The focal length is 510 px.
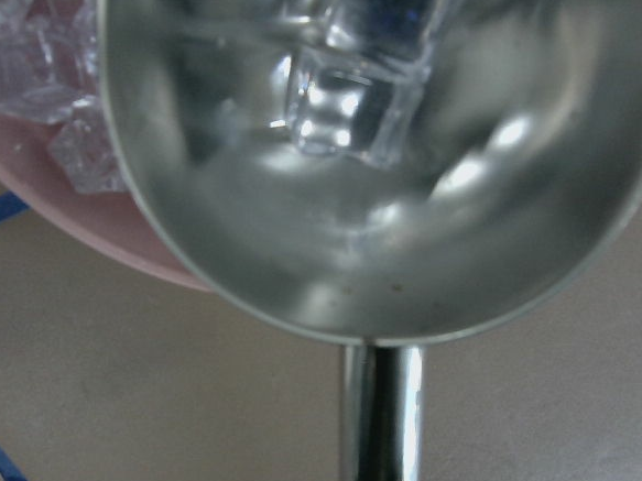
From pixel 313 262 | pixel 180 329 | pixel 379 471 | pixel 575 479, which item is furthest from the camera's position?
pixel 575 479

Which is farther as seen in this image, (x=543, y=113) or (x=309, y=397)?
(x=309, y=397)

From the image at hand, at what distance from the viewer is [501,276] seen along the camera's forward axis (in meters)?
0.115

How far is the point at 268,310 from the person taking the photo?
0.361ft

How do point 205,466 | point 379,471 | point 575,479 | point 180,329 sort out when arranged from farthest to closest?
point 575,479, point 205,466, point 180,329, point 379,471

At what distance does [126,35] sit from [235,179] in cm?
4.1

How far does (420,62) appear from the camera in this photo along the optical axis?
0.445ft

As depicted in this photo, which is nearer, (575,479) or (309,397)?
(309,397)

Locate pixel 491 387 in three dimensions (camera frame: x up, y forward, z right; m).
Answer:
(-0.078, 0.270, 0.091)

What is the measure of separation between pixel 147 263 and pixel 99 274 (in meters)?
0.104

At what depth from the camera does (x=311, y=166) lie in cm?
13.7

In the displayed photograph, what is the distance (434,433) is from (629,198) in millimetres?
207

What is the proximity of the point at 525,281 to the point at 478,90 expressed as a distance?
0.055 metres

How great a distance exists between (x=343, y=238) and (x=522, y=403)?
19.9cm

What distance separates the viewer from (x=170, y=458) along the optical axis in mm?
263

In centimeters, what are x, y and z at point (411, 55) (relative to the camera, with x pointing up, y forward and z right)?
(4.9, 13.5, 2.4)

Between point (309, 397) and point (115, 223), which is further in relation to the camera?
point (309, 397)

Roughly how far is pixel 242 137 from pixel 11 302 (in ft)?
0.538

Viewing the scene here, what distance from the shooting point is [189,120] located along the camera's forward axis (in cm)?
12.5

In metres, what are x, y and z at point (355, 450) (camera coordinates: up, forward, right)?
(-0.040, 0.098, 0.007)

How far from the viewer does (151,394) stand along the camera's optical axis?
0.252m

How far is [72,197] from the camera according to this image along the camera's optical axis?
5.59 inches

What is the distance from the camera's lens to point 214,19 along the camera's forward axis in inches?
5.01
